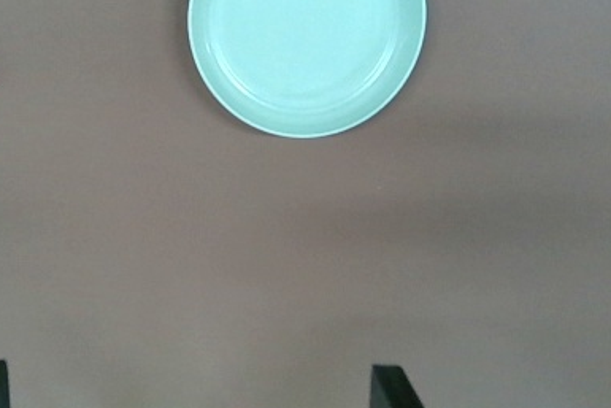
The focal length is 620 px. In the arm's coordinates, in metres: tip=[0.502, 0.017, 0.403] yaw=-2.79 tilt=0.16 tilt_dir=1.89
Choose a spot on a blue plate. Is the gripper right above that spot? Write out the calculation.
Blue plate: at (307, 0)
Spot straight below the gripper: (220, 101)
Error right in the picture ~ 0.074 m
Error up in the picture ~ 0.084 m
Picture right, in the arm's axes = (cos(yaw), sin(yaw)) = (cos(-2.79), sin(-2.79)) = (-0.939, -0.344)
Picture up, in the arm's axes = (-sin(yaw), cos(yaw)) = (0.344, -0.939)
Move = error right * picture right + error up * picture up = 0.074 * (-0.939, -0.344) + 0.084 * (0.344, -0.939) = (-0.041, -0.104) m
Goal = tip + move = (0.502, 0.017) + (-0.041, -0.104) = (0.461, -0.087) m
Length of the move = sqrt((-0.041)**2 + (-0.104)**2) = 0.112 m
Lined up (within 0.02 m)? 0.112 >= 0.02, so no
